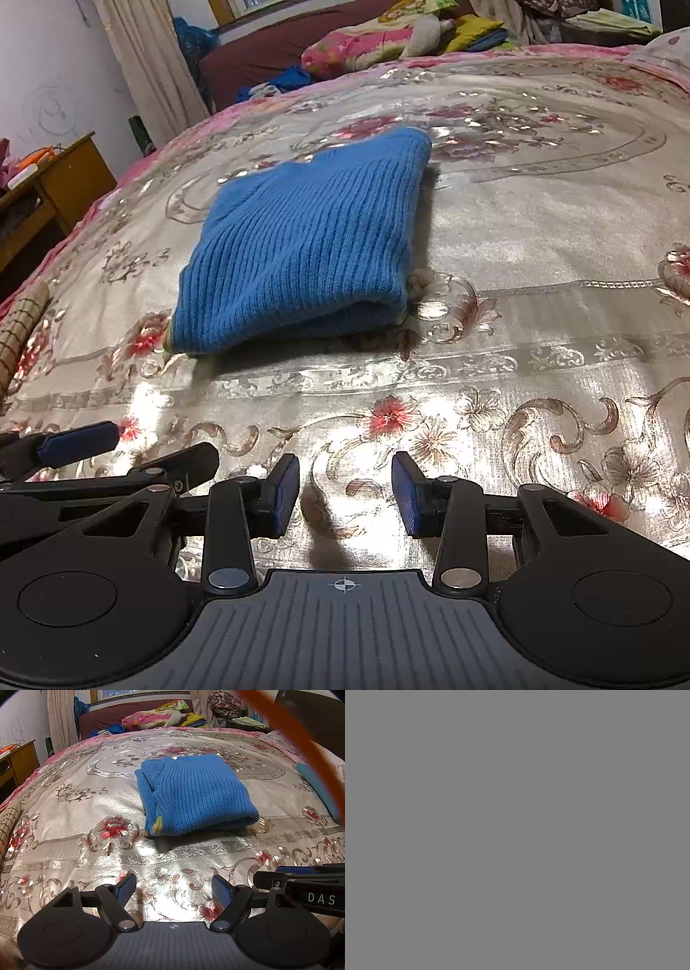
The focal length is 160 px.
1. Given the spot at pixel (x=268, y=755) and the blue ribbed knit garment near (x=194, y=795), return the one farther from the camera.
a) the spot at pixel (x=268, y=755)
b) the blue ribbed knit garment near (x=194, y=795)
a
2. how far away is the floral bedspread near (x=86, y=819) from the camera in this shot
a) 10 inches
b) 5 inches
a
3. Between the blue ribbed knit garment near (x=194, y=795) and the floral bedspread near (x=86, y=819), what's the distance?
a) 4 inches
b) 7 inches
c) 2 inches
b
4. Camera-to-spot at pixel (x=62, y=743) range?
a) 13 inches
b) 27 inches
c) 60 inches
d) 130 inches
c
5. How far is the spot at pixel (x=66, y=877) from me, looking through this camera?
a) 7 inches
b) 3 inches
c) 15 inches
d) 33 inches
a
